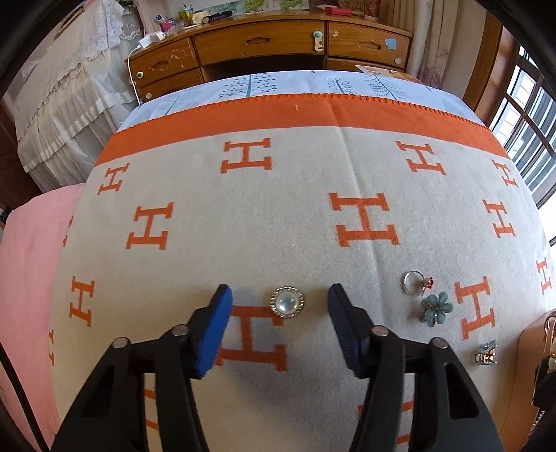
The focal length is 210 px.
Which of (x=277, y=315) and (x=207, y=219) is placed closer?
(x=277, y=315)

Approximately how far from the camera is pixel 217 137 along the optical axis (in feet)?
0.655

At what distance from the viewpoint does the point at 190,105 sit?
0.250m

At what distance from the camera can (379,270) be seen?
12.7cm

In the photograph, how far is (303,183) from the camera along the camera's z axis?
0.162 metres

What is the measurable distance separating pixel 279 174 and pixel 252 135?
63mm

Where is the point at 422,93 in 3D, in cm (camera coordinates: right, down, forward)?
(24.8, -24.3, 23.7)

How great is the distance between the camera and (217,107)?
23.0cm

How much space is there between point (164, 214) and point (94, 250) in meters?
0.094

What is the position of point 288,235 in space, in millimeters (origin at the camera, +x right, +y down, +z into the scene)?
(8, 0, 144)

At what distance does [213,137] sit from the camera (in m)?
0.201

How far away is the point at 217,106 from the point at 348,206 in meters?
0.210

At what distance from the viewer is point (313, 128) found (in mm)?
193

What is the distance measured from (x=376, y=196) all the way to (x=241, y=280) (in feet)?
0.385

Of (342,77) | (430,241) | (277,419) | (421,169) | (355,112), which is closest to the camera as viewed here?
(277,419)

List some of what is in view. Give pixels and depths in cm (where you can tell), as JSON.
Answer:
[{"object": "round pearl brooch", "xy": [287, 301], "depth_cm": 12.5}, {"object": "red stone", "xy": [429, 283], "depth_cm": 11.4}, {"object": "teal flower brooch", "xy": [436, 308], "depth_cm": 10.1}, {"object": "pink cover", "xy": [28, 250]}]

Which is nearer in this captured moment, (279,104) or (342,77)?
(279,104)

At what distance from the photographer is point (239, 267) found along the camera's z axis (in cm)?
13.7
